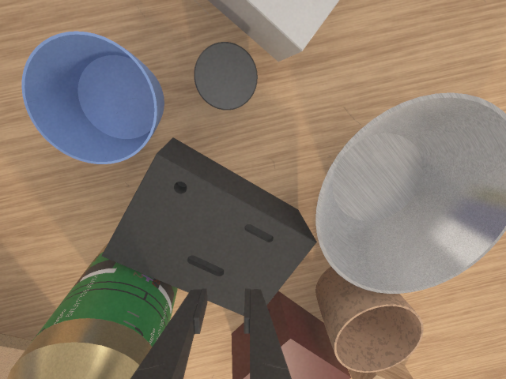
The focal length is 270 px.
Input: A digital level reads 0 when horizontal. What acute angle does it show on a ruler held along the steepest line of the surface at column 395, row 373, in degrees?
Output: 90 deg
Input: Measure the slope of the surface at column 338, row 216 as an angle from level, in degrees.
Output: 61 deg
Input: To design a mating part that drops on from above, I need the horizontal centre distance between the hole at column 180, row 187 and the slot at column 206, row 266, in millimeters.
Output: 53 mm
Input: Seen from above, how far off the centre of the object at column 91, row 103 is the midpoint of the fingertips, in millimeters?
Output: 94 mm
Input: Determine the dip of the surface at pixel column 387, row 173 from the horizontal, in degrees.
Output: 0 deg
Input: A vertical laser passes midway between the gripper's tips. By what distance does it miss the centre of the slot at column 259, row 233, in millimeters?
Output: 20 mm
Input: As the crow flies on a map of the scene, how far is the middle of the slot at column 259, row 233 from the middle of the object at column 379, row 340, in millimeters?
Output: 123 mm
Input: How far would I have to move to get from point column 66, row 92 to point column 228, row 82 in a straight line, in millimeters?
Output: 95 mm
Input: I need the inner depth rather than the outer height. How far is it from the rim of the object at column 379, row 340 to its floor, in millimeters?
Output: 52 mm
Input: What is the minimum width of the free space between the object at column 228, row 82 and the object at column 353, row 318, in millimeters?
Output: 154 mm
